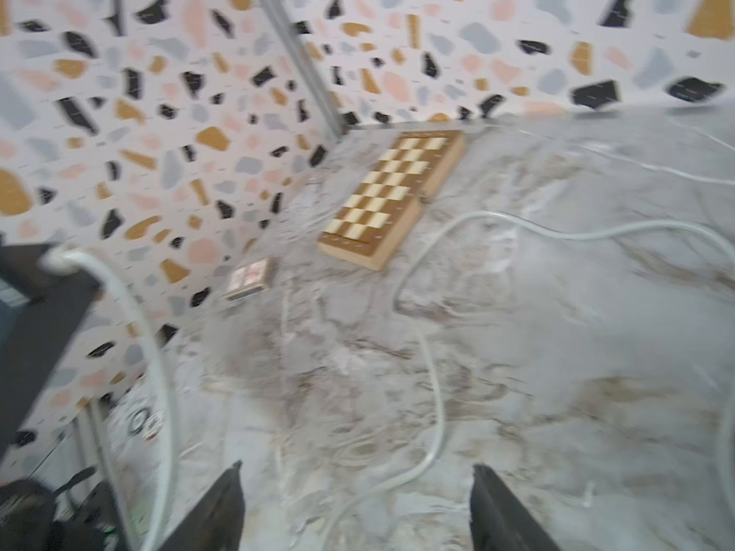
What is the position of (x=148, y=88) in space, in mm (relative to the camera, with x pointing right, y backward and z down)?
(-373, -604, -297)

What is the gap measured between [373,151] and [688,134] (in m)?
0.451

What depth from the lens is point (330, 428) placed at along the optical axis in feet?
1.227

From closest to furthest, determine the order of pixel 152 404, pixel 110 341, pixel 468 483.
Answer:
pixel 468 483 → pixel 152 404 → pixel 110 341

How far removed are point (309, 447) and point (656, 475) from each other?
288 millimetres

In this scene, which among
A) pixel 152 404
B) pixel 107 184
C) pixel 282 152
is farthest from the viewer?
pixel 282 152

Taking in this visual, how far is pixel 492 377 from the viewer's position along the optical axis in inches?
12.92

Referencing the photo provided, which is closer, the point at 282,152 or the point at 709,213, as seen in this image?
the point at 709,213

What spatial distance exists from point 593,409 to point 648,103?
384 millimetres

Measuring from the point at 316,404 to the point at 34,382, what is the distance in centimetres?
26.1

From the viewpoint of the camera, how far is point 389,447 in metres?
0.333

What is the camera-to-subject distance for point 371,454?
337mm

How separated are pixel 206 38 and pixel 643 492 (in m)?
0.818

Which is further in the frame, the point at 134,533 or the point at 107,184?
the point at 107,184

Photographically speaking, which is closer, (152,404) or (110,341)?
(152,404)

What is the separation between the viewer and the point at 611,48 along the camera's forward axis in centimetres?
44.0

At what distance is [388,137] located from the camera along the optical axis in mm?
697

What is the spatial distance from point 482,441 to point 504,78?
484 millimetres

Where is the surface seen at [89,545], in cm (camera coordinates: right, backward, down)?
(-30.8, -38.3, 27.9)

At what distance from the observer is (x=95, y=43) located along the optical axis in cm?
54.8

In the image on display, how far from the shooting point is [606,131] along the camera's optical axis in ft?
1.450

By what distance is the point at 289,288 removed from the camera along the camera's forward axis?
0.557 m

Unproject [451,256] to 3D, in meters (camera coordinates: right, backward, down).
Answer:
(0.101, -0.439, -0.022)
